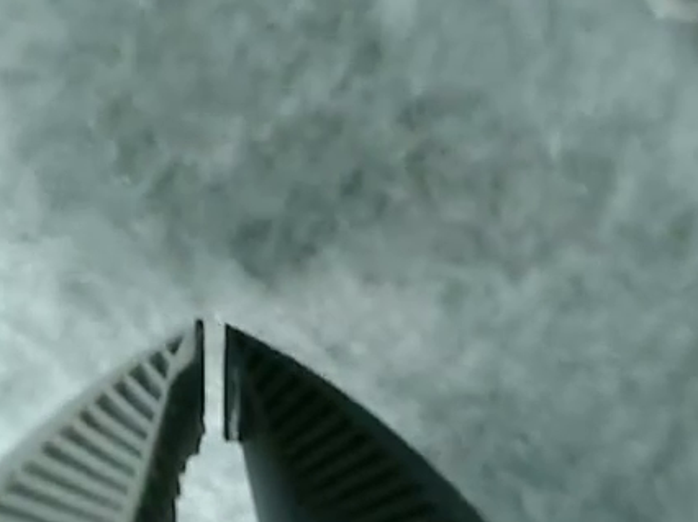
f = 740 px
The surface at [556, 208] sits 126 millimetres from the camera.
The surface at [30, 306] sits 133 millimetres from the camera.
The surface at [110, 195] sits 126 millimetres from the camera.
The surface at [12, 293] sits 133 millimetres from the camera.
